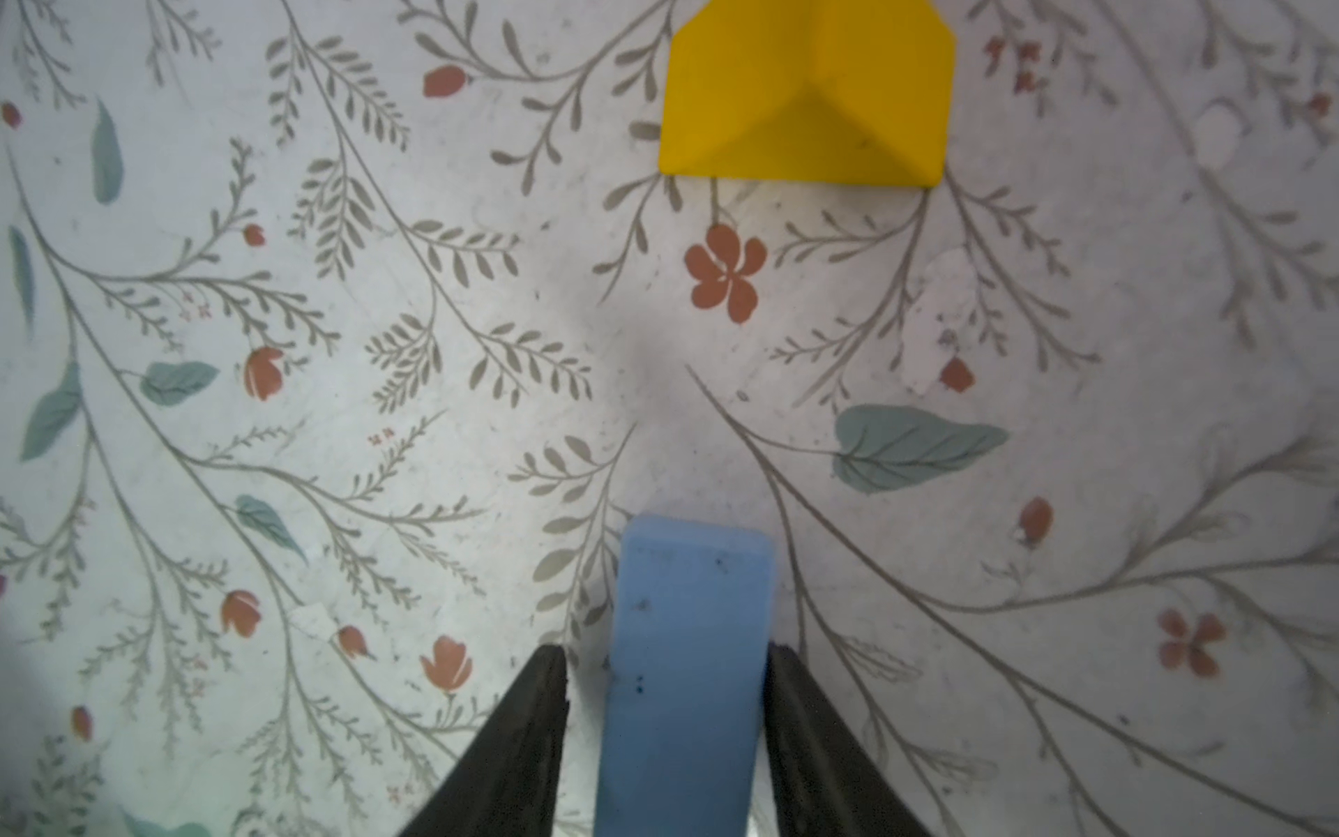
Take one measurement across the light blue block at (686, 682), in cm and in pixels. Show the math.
Real span ≈ 2.8 cm
Edges: (610, 675), (761, 689)
Span in pixels = √((761 - 610)² + (689 - 675)²) = 152 px
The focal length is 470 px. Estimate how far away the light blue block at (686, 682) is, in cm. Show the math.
Depth = focal length · real span / span in pixels = 470 · 2.8 / 152 = 8.7 cm
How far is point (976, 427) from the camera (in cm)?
9.2
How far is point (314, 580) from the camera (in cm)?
11.4
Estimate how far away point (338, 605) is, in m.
0.11
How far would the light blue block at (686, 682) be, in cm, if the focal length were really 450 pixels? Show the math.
Depth = focal length · real span / span in pixels = 450 · 2.8 / 152 = 8.3 cm
